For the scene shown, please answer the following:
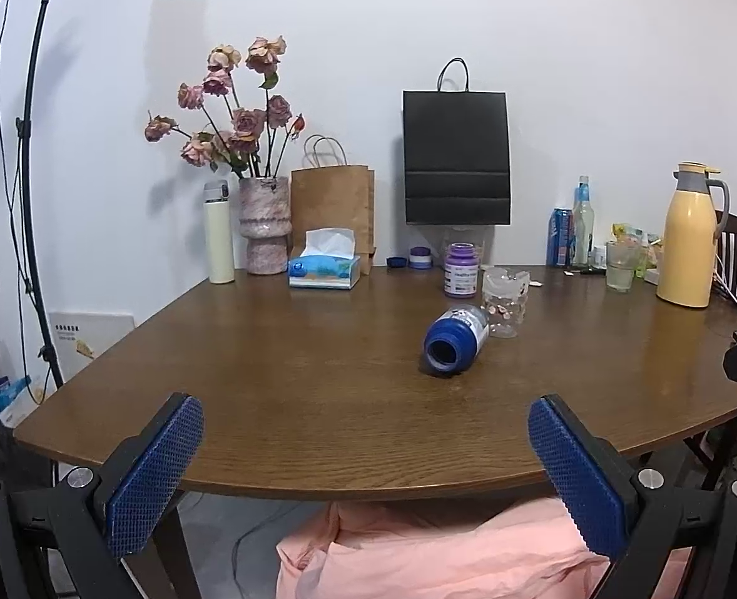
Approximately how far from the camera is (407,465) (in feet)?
0.952

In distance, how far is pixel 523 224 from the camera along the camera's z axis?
101.3cm

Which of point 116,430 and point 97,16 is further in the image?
point 97,16

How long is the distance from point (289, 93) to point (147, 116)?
0.432 meters

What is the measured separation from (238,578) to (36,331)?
1.150 meters

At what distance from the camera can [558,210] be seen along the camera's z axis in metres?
0.977

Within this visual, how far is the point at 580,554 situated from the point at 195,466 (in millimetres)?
319

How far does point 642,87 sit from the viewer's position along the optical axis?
875 mm

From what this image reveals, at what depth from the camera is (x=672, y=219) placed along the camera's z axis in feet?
2.098

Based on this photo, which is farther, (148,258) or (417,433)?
(148,258)

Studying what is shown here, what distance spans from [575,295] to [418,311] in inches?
14.32

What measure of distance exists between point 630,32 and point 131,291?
6.024ft

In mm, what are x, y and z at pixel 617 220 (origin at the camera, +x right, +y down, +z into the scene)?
(777, -240, 1006)

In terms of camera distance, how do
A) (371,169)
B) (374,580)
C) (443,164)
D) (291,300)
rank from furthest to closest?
(371,169)
(443,164)
(291,300)
(374,580)

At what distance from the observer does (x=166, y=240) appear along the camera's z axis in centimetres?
100.5

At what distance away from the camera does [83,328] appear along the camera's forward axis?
108.0 centimetres

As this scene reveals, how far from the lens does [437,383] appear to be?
0.419m

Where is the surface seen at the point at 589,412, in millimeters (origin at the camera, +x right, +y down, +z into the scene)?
(225, 117, 338)

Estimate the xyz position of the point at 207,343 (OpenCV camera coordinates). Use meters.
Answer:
(-0.232, 0.065, 0.522)

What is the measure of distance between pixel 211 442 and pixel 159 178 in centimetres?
92.1

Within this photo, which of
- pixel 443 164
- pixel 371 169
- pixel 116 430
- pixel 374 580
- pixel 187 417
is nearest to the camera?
pixel 187 417

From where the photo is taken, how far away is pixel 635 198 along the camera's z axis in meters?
0.985
